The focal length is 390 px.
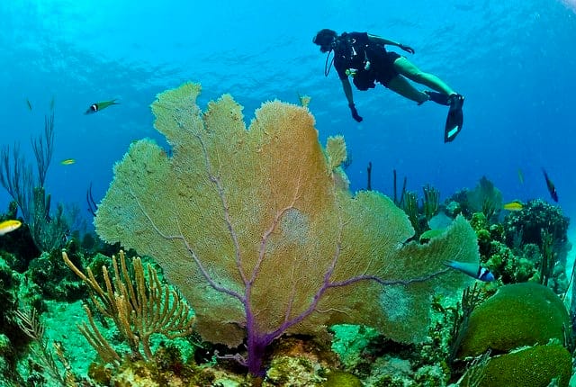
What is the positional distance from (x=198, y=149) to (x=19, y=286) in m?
2.65

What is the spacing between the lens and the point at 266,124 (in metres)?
2.76

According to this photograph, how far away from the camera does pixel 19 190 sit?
8.53 m

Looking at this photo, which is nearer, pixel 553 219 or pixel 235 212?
pixel 235 212

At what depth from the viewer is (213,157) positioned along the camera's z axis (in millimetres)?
2812

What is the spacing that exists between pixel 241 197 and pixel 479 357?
1886 millimetres

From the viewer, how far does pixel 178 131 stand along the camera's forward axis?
2867mm

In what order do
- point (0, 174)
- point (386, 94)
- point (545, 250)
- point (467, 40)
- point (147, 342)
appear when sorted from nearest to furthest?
1. point (147, 342)
2. point (545, 250)
3. point (0, 174)
4. point (467, 40)
5. point (386, 94)

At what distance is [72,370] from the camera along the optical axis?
2.82 meters

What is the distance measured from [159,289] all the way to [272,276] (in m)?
0.75

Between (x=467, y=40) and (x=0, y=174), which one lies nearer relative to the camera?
(x=0, y=174)

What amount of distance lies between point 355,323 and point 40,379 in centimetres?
222

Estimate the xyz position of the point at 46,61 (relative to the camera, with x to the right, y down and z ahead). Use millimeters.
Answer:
(-25583, -13959, 40875)

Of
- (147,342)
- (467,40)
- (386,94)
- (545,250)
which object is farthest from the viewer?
(386,94)

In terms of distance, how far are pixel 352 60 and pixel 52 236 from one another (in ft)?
24.0

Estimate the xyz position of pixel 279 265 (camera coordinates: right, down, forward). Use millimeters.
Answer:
(-60, 505, 2723)

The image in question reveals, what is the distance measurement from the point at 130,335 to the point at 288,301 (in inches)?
41.2

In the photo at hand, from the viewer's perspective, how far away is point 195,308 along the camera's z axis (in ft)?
8.98

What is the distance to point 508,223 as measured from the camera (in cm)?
991

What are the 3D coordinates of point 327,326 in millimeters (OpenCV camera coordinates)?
(298, 1010, 2938)

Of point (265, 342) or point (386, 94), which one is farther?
point (386, 94)

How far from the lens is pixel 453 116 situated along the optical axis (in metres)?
7.78

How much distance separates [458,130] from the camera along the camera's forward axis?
24.7 feet
